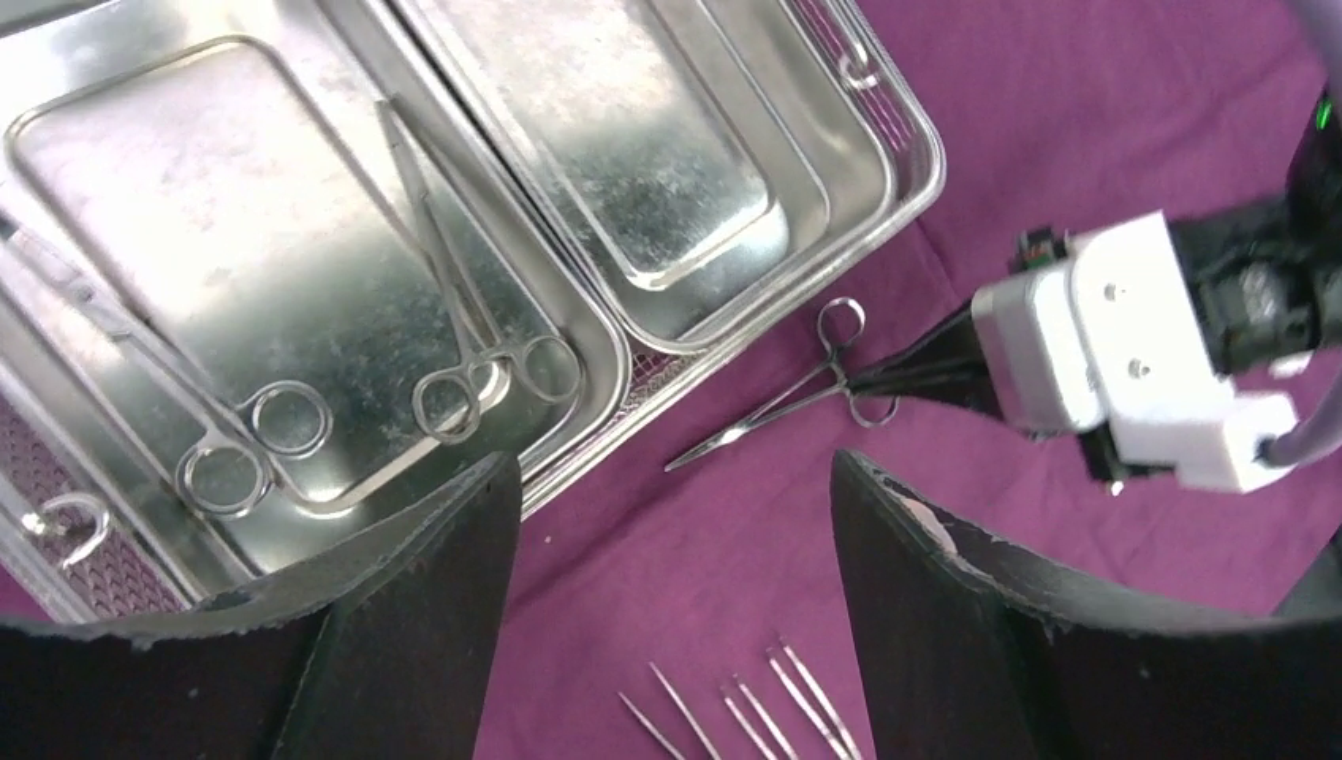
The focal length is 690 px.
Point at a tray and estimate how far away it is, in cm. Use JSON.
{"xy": [203, 102], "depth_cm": 25.7}
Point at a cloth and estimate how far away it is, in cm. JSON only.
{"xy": [1121, 106], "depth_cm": 46.2}
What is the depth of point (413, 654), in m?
0.089
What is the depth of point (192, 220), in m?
0.250
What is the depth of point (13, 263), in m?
0.229
